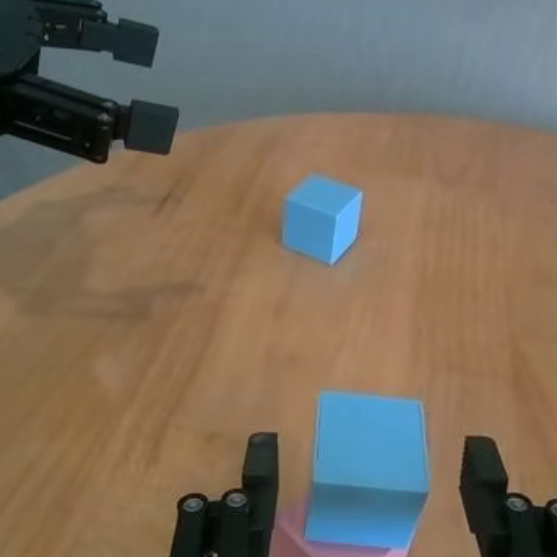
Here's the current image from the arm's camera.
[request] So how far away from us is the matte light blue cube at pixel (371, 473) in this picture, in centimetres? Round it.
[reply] It's 16 centimetres away.
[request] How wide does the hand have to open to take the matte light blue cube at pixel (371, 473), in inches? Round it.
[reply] About 1 inch, judging by the image.
